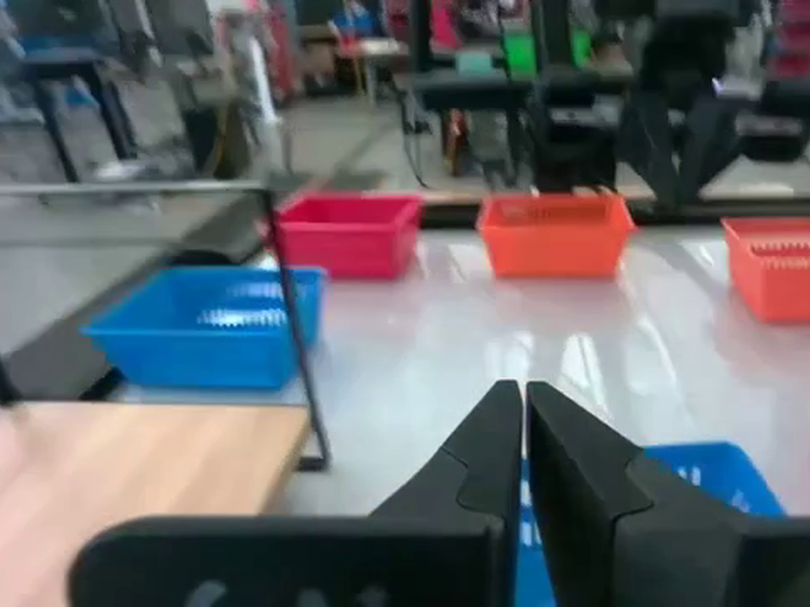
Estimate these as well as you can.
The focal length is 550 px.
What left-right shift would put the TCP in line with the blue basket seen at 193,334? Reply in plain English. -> Lining my fingers up with the blue basket seen at 193,334 takes a sideways move of 0.211 m to the left.
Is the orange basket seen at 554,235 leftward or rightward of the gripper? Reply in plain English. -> With respect to the fingers, the orange basket seen at 554,235 is located on the right.
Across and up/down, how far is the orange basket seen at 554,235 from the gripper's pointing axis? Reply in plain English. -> To center the orange basket seen at 554,235 on the tool axis, the gripper moves 0.067 m to the right and 0.060 m down.
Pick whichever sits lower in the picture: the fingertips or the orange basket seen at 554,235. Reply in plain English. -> In the picture, the fingertips appear lower than the orange basket seen at 554,235.
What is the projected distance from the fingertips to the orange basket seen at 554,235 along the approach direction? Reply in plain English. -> The forward offset of the orange basket seen at 554,235 from the gripper's fingertips along the gripper's pointing direction is 0.432 m.
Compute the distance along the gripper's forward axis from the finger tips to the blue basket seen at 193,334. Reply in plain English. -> The blue basket seen at 193,334 lies ahead of the gripper tips, along the gripper axis, by 0.260 m.
